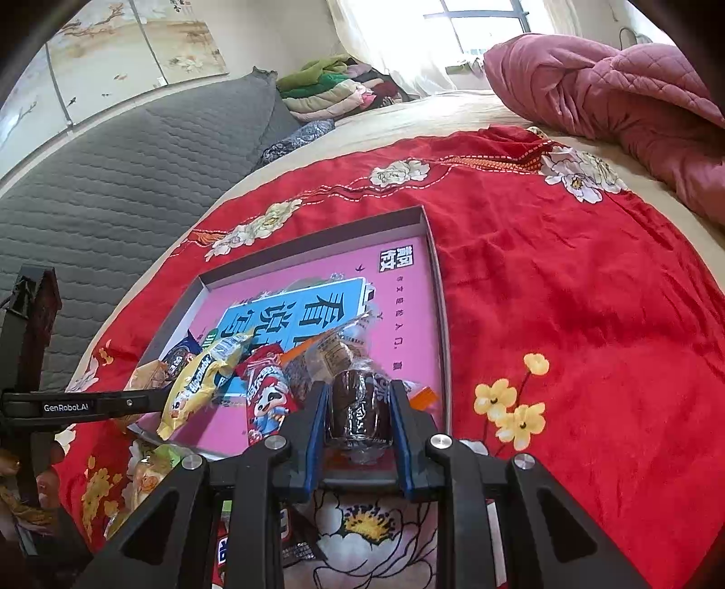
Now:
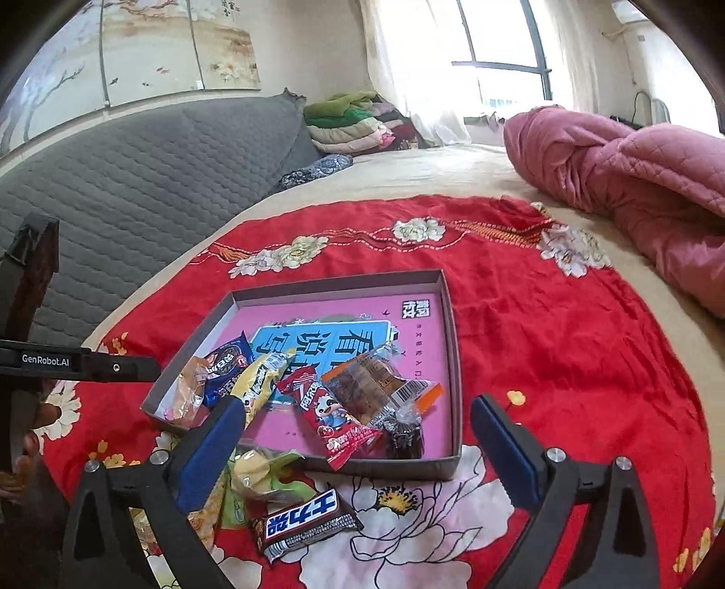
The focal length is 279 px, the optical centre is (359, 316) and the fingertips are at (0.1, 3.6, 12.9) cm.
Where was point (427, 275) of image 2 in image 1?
[406, 216]
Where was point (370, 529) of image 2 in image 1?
[336, 559]
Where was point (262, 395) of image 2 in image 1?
[200, 393]
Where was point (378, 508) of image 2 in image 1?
[344, 534]
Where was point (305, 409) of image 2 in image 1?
[248, 403]
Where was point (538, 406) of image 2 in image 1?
[568, 373]
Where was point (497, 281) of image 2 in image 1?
[495, 212]
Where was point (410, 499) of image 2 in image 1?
[387, 524]
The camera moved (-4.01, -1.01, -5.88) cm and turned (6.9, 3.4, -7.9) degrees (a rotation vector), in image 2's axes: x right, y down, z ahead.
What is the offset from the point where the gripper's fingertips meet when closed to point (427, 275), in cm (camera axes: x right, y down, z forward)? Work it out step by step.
Match in image 1: (406, 216)
Lens distortion: small
With the camera's turn undone = (406, 216) rotated by (-6.9, -3.4, 7.9) degrees = (398, 259)
Disparity in x = 398 - 427 = -29 px
Pixels from centre = 398 - 359 = 39 px
Depth = (focal length × move right - pixels from centre × move ahead) / disparity = (279 × (-4.01) - 39 × (-5.88)) / (-29) = (-1118.79 - (-229.32)) / (-29) = -889.47 / (-29) = 30.7 cm
Right of the camera ≈ 7.7 cm
Down from the camera ≈ -4.7 cm
Offset = (right, down, depth) - fingertips = (7.7, -4.7, 30.7) - (0.1, 3.6, 12.9) = (7.6, -8.3, 17.8) cm
Between the fingers? no
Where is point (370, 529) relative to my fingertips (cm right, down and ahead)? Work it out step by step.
Match in image 1: (336, 559)
Lens distortion: too large to triangulate
Depth ≈ 13.9 cm
Right of the camera ≈ 0.7 cm
Down from the camera ≈ 13.5 cm
Offset = (right, down, depth) - fingertips = (0.7, 13.5, 13.9) - (0.1, 3.6, 12.9) = (0.6, 9.9, 1.0) cm
Between the fingers? no
